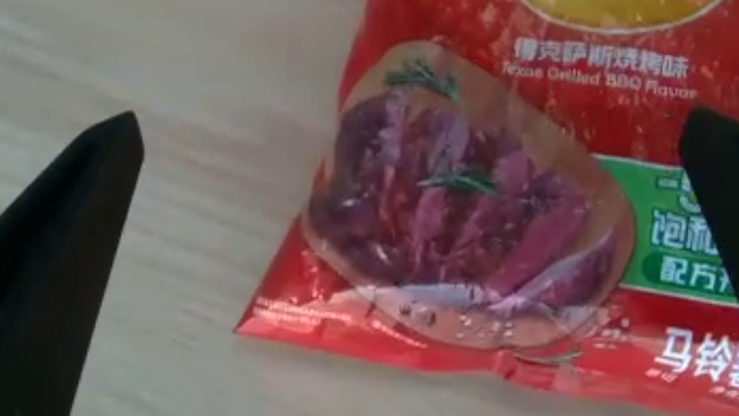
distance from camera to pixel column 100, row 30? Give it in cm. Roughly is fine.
Approx. 25 cm.
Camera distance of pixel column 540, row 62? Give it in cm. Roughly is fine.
Approx. 19 cm.
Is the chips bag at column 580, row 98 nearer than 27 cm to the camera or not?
Yes.
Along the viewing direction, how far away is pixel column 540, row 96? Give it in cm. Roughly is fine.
Approx. 19 cm.
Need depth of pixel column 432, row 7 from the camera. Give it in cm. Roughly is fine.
Approx. 20 cm.
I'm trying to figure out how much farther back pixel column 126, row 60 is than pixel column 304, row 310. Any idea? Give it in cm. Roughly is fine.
Approx. 5 cm.
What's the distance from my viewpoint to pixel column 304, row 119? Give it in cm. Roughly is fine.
Approx. 24 cm.
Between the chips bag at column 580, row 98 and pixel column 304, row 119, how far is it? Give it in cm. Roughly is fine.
Approx. 9 cm.
